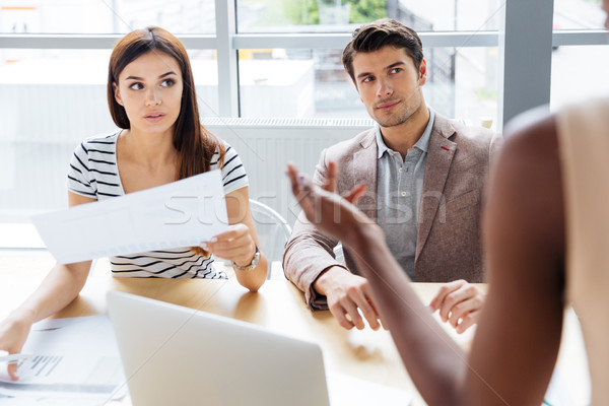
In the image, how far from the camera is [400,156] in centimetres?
171

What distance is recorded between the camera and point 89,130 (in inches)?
117

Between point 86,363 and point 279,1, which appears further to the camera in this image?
point 279,1

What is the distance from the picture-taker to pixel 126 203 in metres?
1.22

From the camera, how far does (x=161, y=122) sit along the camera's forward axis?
1.61 m

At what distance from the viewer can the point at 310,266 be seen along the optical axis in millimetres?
1372

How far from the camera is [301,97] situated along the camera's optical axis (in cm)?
288

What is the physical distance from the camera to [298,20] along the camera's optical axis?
2783 millimetres

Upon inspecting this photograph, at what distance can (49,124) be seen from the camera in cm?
301

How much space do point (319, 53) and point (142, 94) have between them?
4.45ft

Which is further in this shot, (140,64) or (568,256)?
(140,64)

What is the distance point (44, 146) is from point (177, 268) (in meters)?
1.76

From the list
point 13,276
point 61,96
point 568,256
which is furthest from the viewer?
point 61,96

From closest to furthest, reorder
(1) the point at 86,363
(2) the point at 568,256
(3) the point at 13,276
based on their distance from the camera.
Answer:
(2) the point at 568,256 < (1) the point at 86,363 < (3) the point at 13,276

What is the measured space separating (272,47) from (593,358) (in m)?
2.55

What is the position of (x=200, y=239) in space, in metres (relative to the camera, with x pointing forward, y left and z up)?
(1.29, 0.21, -0.07)

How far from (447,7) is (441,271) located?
1.52 meters

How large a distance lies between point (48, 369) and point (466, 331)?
2.46 feet

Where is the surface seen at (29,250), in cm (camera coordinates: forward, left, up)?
(326, 143, -25)

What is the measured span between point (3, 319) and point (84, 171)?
1.50 ft

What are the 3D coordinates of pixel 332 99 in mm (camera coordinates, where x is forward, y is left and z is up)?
(2865, -128, 472)

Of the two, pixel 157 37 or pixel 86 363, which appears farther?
pixel 157 37

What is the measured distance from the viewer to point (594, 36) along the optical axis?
2.61 metres
